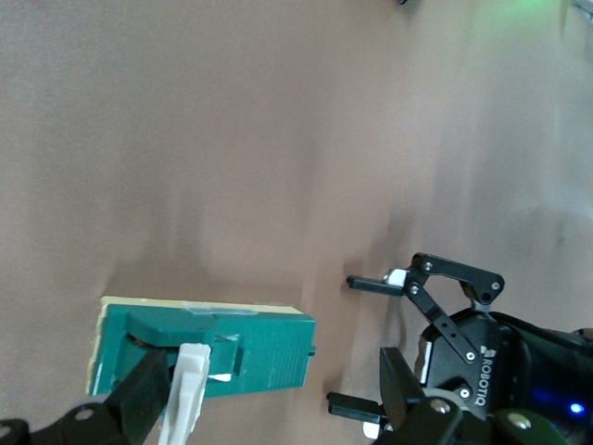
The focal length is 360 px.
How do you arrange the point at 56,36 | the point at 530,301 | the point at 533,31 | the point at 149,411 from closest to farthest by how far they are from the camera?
the point at 149,411, the point at 56,36, the point at 533,31, the point at 530,301

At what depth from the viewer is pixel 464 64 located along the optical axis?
33.0cm

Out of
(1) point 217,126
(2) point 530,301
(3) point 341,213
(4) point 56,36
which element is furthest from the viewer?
(2) point 530,301

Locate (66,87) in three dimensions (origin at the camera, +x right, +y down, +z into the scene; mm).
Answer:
(-110, -65, 169)

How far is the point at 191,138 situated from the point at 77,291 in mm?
99

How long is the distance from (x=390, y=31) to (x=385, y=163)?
10.2 centimetres

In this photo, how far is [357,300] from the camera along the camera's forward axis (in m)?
0.283

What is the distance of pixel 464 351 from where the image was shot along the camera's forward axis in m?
0.239

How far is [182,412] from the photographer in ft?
0.437

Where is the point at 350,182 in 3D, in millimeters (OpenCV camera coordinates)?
(39, -31, 269)

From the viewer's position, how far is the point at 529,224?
423 millimetres

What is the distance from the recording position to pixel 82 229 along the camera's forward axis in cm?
17.7

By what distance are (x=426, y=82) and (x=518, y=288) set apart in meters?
0.274

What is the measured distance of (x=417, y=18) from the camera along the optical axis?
292 mm

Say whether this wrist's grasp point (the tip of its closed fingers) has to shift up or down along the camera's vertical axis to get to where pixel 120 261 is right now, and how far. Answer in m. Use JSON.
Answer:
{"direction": "up", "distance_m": 0.040}

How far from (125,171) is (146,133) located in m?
0.024

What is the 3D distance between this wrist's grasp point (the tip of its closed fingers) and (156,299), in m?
0.079

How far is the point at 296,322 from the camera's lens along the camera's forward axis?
217 mm

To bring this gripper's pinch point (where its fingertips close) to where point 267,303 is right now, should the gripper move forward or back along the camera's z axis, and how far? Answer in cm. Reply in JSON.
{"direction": "forward", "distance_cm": 7.4}

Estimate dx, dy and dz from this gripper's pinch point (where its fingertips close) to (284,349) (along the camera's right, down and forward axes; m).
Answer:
(0.003, 0.015, 0.050)

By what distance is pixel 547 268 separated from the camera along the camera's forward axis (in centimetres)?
45.8

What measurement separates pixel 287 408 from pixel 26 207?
0.204 metres

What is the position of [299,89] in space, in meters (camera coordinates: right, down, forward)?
(0.001, -0.089, 0.237)

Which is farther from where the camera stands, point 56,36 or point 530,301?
point 530,301

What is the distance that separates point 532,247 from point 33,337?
19.20 inches

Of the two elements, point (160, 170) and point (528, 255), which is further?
point (528, 255)

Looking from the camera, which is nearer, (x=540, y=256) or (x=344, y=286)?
(x=344, y=286)
